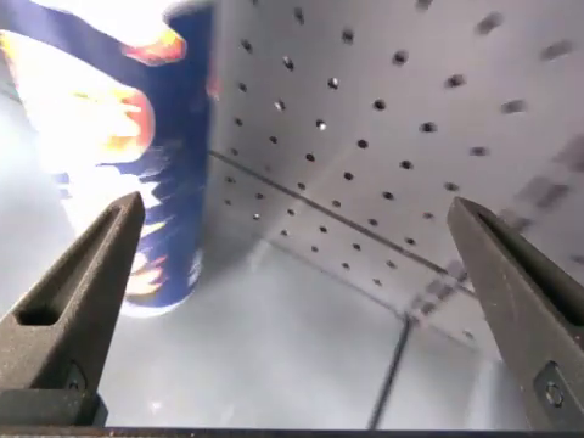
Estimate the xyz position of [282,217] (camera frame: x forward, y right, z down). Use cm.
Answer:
(27.1, -0.7, -0.1)

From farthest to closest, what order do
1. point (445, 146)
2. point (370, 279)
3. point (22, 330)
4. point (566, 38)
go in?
point (370, 279) → point (445, 146) → point (566, 38) → point (22, 330)

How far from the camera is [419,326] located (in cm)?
27.5

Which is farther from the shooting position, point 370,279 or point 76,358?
point 370,279

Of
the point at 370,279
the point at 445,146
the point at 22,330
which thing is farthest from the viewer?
the point at 370,279

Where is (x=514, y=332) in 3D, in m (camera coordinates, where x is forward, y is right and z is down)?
(0.091, 0.050, 0.026)

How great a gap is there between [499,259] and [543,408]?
32 mm

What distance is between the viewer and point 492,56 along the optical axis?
138mm

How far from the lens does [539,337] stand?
0.082 metres

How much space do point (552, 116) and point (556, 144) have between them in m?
0.012

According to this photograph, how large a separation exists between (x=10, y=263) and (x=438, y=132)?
0.292 m

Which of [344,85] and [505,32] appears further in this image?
[344,85]

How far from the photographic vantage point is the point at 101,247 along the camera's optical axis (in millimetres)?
90

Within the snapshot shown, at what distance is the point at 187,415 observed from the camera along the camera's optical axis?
0.229m

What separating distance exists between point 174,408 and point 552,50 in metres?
0.247

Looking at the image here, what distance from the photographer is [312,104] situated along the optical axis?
0.193 metres

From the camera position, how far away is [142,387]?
9.13 inches

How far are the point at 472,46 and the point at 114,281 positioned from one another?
136 millimetres

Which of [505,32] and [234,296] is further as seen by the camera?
[234,296]

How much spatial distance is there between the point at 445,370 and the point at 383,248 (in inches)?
3.87

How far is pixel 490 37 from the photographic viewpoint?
0.439ft

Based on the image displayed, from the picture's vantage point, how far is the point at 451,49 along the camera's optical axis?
0.142 meters

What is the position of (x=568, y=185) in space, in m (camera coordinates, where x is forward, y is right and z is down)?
(0.158, 0.107, -0.013)
